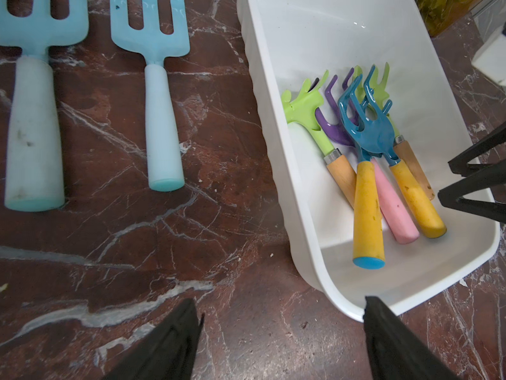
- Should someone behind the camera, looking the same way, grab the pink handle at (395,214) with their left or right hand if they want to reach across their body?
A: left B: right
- A
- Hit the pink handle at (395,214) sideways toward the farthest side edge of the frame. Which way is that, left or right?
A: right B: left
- B
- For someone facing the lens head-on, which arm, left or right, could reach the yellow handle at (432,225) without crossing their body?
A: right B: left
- B
